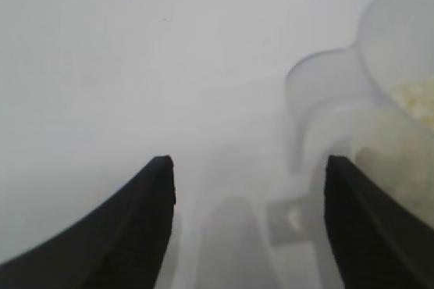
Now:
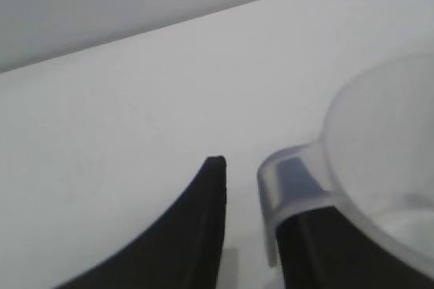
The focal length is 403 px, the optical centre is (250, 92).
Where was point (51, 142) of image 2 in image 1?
[71, 26]
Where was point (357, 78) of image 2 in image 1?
[369, 0]
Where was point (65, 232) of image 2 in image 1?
[85, 100]
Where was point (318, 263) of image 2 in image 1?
on the gripper
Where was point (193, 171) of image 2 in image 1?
[206, 62]
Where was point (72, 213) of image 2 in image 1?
[92, 86]
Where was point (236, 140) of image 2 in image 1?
[248, 41]
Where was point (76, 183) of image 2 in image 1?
[95, 62]
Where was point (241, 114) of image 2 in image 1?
[255, 20]
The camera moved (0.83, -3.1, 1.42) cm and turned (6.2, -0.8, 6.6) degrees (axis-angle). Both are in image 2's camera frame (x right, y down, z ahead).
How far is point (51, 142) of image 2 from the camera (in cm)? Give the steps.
In image 1: (71, 26)
Lens distortion: small
With the camera's turn undone = (71, 26) rotated by (-6.2, 0.8, -6.6) degrees = (75, 91)
Disparity in y = 91 - 142 = -51 px
Pixels from centre = 91 - 92 = -1 px
Depth = (focal length * move down - pixels from centre * move ahead) / disparity = (403 * (-3.1) - (-1) * 1.42) / (-51) = (-1249.3 - (-1.42)) / (-51) = -1247.88 / (-51) = 24.5 cm
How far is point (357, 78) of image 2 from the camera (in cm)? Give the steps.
In image 1: (369, 0)
Lens distortion: small
With the camera's turn undone = (369, 0) rotated by (-6.2, 0.8, -6.6) degrees = (364, 32)
Disparity in y = 32 - 78 = -46 px
Pixels from centre = 32 - 92 = -60 px
Depth = (focal length * move down - pixels from centre * move ahead) / disparity = (403 * (-3.1) - (-60) * 1.42) / (-46) = (-1249.3 - (-85.2)) / (-46) = -1164.1 / (-46) = 25.3 cm
